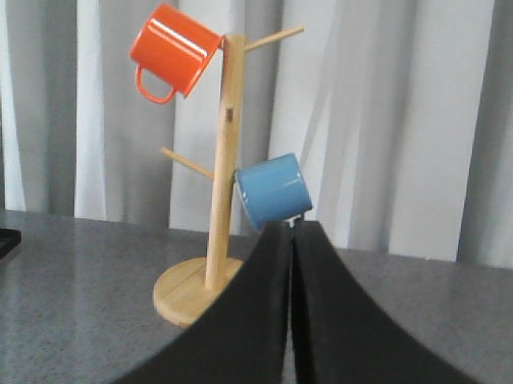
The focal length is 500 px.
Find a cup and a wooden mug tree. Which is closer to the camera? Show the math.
Cup: pixel (173, 46), depth ≈ 47.0 cm
Wooden mug tree: pixel (192, 284), depth ≈ 56.9 cm
Compare the depths: 47.0 < 56.9
Closer to the camera: cup
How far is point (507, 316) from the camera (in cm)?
59.2
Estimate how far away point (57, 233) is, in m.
0.670
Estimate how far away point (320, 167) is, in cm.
67.9
